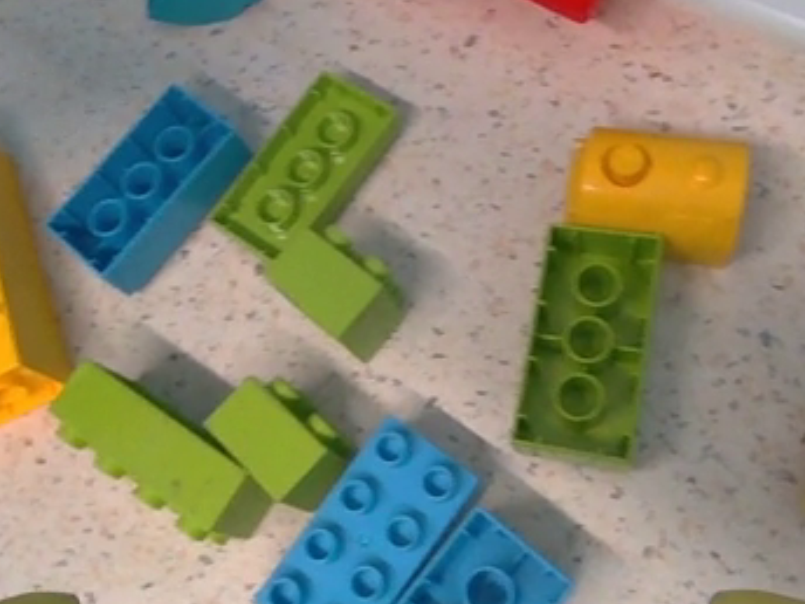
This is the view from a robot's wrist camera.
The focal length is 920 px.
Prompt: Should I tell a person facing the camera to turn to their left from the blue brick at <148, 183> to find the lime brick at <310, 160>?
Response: yes

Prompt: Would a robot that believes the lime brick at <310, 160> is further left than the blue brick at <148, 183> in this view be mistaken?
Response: yes

